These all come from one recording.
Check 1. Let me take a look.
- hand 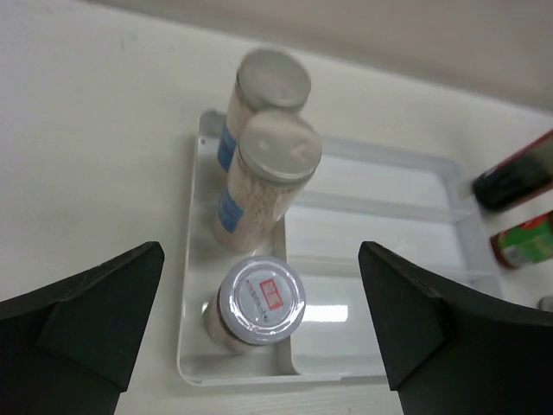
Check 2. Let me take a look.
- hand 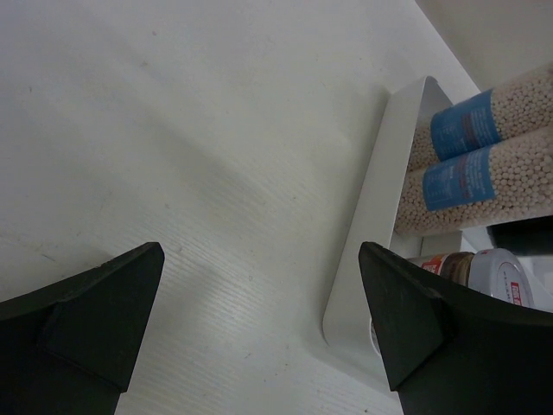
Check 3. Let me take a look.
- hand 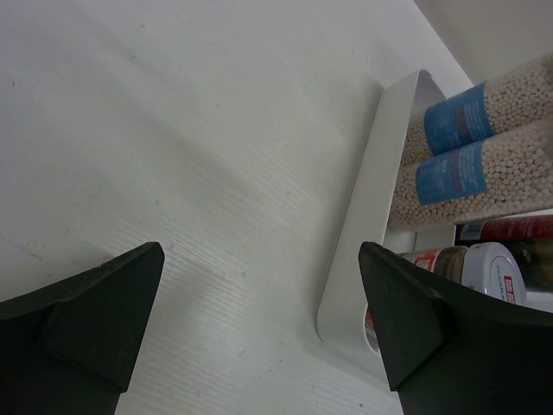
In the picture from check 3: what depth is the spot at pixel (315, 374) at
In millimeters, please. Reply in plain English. The spot at pixel (315, 374) sits about 226 millimeters away.
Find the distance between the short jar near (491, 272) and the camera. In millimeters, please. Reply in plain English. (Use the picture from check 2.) It's roughly 191 millimeters from the lens.
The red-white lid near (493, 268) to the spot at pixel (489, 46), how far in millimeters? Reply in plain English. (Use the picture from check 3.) I get 448 millimeters.
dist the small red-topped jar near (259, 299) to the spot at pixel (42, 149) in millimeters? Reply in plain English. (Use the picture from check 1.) My estimate is 271 millimeters.
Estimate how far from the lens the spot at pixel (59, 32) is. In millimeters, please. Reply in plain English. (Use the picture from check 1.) I'd say 400 millimeters.
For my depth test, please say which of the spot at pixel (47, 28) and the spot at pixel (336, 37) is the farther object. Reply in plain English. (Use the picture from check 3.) It's the spot at pixel (336, 37).
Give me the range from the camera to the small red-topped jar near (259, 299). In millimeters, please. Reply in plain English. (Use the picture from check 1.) About 232 millimeters.
